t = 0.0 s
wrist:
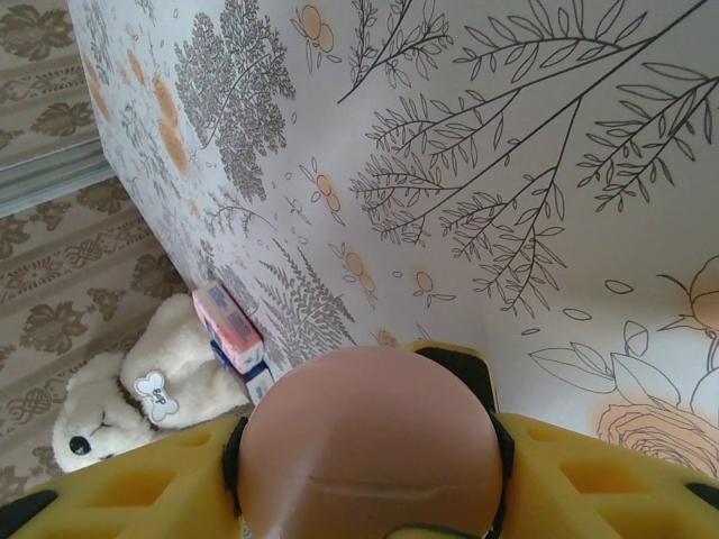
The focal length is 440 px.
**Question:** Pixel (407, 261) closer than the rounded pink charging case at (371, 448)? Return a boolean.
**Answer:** False

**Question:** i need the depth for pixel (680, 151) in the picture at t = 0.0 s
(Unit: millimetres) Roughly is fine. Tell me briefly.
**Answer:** Depth: 80 mm.

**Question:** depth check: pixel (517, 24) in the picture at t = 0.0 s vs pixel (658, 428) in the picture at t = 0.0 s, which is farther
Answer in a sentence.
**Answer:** Pixel (658, 428) in the picture at t = 0.0 s is further away.

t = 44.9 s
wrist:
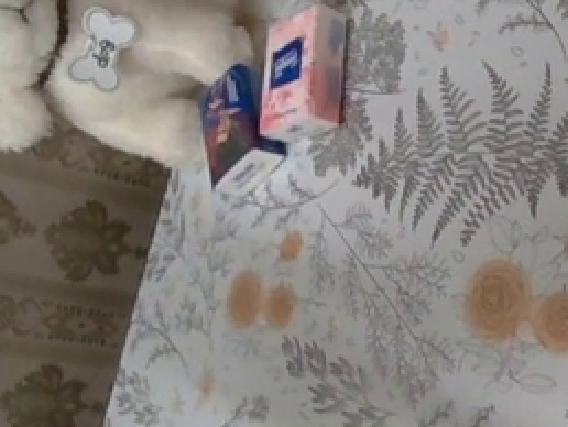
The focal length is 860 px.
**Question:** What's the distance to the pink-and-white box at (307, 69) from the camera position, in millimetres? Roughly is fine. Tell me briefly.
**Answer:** Estimated at 534 mm.

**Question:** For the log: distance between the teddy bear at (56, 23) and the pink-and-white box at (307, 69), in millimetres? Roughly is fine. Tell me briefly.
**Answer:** About 178 mm.

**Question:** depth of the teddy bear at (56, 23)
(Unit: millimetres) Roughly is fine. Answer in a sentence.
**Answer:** The depth is 601 mm.

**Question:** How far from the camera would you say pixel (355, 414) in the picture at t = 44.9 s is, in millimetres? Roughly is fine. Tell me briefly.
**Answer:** Roughly 475 mm from the viewpoint.

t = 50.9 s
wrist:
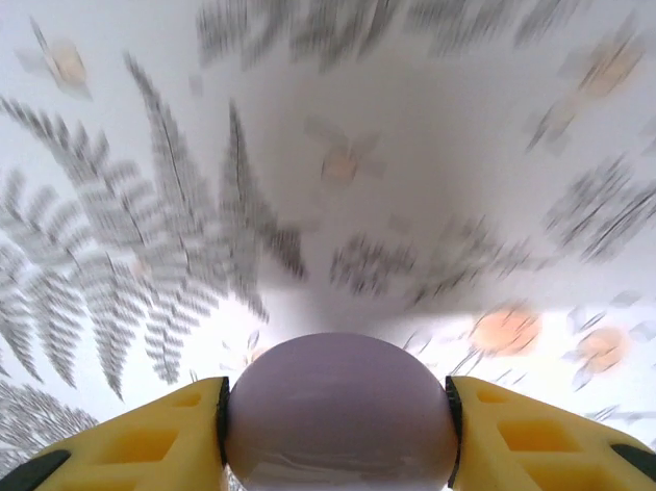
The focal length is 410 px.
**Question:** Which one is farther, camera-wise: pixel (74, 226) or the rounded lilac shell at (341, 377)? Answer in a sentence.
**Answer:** My answer is pixel (74, 226).

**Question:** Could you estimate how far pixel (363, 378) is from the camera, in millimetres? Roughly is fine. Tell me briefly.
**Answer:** Looks like 74 mm.

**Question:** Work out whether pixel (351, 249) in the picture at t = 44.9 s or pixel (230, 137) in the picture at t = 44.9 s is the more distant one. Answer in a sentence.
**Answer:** The farther one is pixel (230, 137) in the picture at t = 44.9 s.

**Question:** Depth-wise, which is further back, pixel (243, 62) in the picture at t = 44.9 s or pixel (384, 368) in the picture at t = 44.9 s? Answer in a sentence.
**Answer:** My answer is pixel (243, 62) in the picture at t = 44.9 s.

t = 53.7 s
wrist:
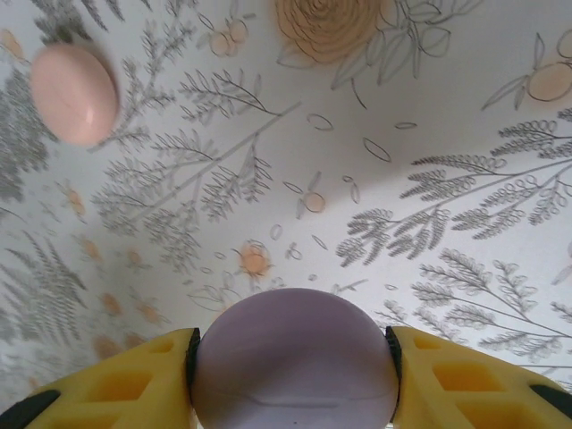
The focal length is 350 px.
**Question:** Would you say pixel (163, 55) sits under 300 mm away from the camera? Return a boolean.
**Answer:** True

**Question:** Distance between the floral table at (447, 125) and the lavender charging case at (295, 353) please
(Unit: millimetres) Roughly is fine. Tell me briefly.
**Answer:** roughly 92 mm

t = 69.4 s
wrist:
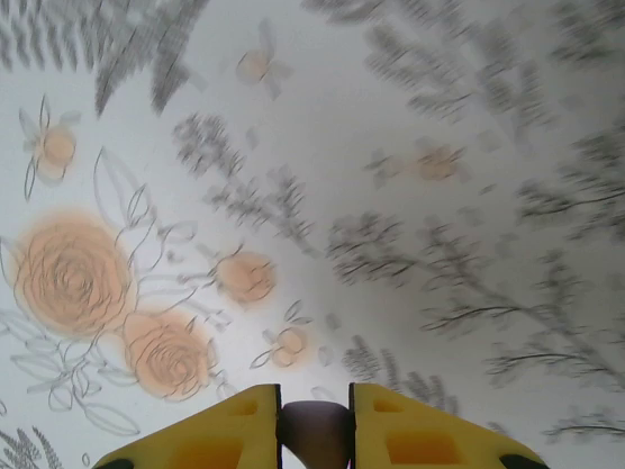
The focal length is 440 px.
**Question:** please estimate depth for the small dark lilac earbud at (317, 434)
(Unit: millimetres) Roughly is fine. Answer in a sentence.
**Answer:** I'd estimate 88 mm.

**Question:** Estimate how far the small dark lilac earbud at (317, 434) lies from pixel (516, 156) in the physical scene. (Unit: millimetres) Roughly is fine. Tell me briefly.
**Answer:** roughly 101 mm

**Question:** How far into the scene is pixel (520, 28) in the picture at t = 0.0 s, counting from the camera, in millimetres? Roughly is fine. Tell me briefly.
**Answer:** Maybe 91 mm.

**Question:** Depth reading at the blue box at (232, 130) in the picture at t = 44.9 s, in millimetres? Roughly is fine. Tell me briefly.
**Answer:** Roughly 588 mm from the viewpoint.

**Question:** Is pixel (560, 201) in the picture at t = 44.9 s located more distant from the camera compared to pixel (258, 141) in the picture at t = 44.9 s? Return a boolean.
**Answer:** False

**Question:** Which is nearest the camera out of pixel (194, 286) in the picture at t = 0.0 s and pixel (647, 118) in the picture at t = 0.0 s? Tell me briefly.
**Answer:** Pixel (647, 118) in the picture at t = 0.0 s, it seems.

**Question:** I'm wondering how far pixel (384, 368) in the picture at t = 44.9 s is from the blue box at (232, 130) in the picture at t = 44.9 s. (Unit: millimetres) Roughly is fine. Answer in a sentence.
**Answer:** I'd say 205 mm.

